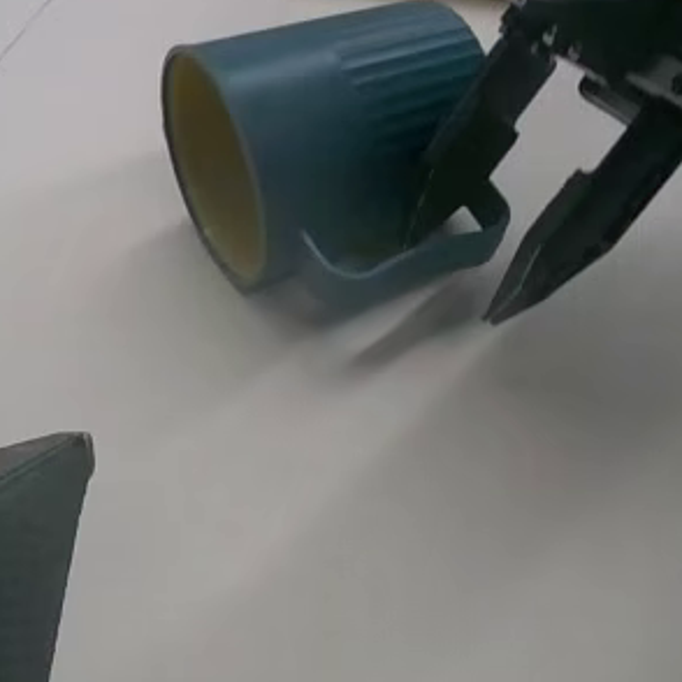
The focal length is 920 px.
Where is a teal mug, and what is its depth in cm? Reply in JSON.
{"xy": [316, 147], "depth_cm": 27.7}
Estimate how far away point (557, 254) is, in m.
0.269
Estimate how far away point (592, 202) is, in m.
0.260
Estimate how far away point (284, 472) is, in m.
0.271
